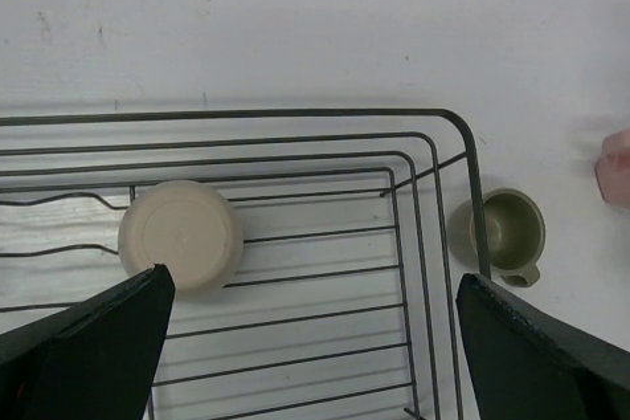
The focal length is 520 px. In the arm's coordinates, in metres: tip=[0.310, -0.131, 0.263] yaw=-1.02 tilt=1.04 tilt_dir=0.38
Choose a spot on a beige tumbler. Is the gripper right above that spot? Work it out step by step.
Beige tumbler: pixel (181, 235)
Going straight down, the gripper lands at: (234, 285)
Error right in the image ≈ -0.038 m
Error up in the image ≈ 0.024 m
Image right, in the arm's axes = (cos(yaw), sin(yaw)) = (cos(-1.02), sin(-1.02)) = (0.523, -0.852)
Image up, in the arm's axes = (-sin(yaw), cos(yaw)) = (0.852, 0.523)
Move = error right × image right + error up × image up = -0.038 × (0.523, -0.852) + 0.024 × (0.852, 0.523) = (0.001, 0.045) m
New position = tip + move = (0.310, -0.131) + (0.001, 0.045) = (0.311, -0.086) m
Length of the move = √(0.001² + 0.045²) = 0.045 m
Lined up (within 0.02 m)? 0.045 ≥ 0.02, so no
